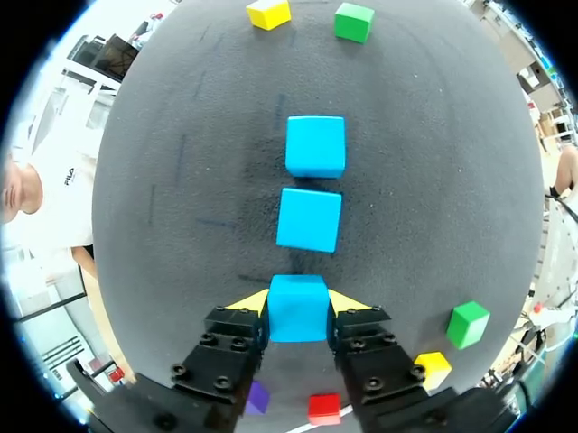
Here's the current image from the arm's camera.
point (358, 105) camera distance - 0.115m
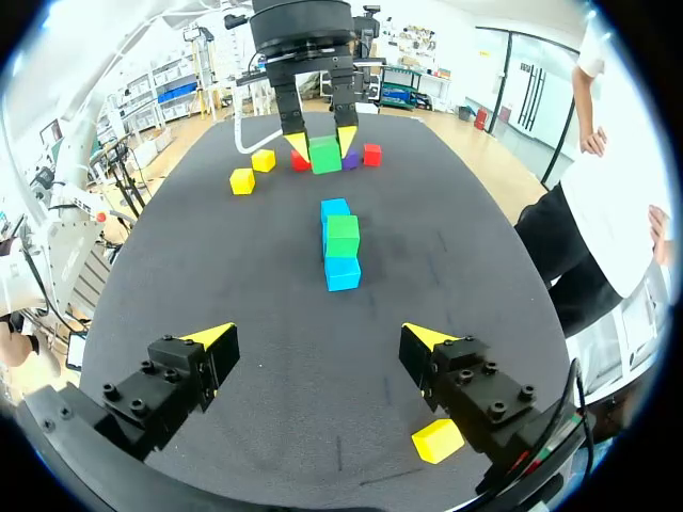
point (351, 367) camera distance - 0.180m
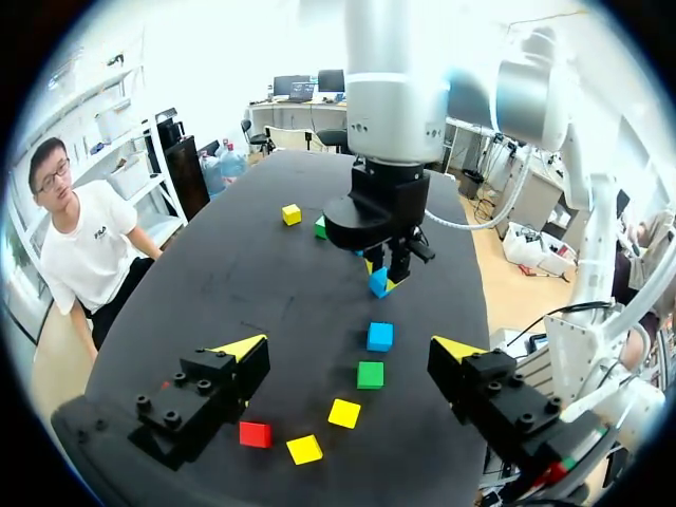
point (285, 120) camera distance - 2.736m
